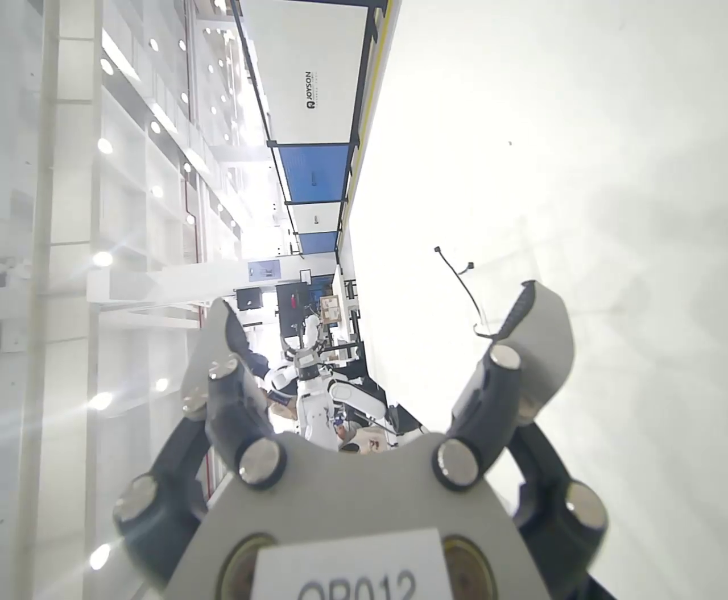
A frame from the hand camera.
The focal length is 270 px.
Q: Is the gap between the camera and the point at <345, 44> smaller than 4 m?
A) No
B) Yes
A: B
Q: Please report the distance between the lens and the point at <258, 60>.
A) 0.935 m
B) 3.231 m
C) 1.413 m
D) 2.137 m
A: D
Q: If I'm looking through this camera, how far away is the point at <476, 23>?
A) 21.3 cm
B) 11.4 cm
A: A
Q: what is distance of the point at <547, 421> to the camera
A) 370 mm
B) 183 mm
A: B
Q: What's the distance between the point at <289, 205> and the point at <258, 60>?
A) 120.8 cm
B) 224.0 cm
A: B
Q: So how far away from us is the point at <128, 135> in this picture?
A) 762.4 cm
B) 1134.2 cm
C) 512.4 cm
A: C
